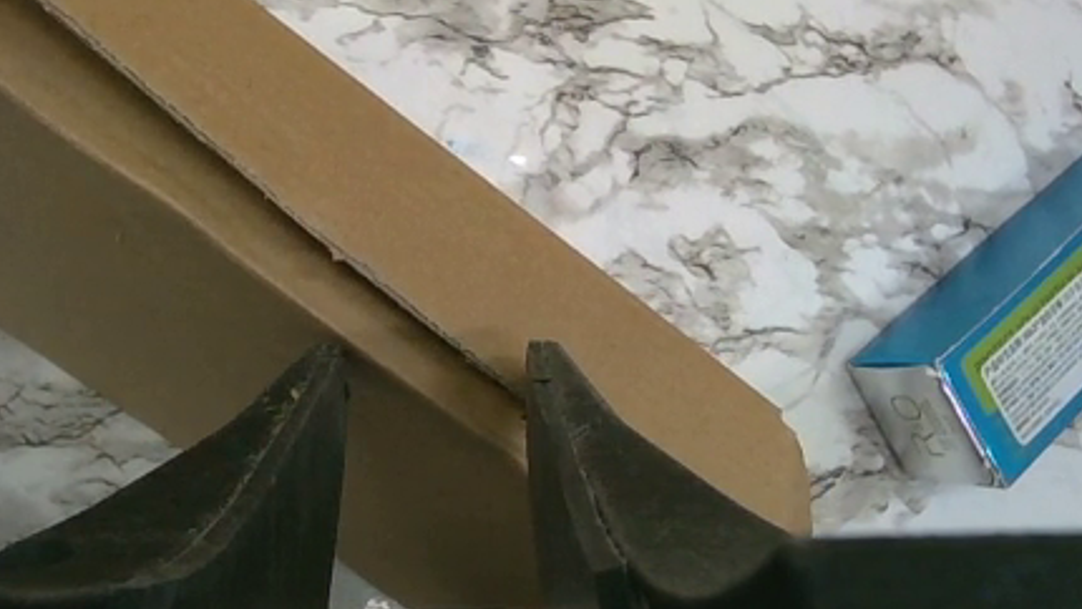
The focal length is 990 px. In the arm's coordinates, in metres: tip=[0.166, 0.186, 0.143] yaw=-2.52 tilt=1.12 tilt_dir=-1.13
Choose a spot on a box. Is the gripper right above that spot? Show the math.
Box: pixel (990, 363)
Going straight down, the gripper lands at: (432, 372)
Gap right in the picture ~ 0.219 m
Gap up in the picture ~ 0.014 m
Picture right, in the arm's axes = (cos(yaw), sin(yaw)) = (cos(-2.52), sin(-2.52)) = (-0.813, -0.582)
Picture up, in the arm's axes = (-sin(yaw), cos(yaw)) = (0.582, -0.813)
Move = gap right * picture right + gap up * picture up = 0.219 * (-0.813, -0.582) + 0.014 * (0.582, -0.813) = (-0.170, -0.139) m
New position = tip + move = (0.166, 0.186) + (-0.170, -0.139) = (-0.004, 0.047) m
Distance to move = sqrt((-0.170)**2 + (-0.139)**2) = 0.220 m
Lined up (within 0.02 m)? 0.220 >= 0.02, so no
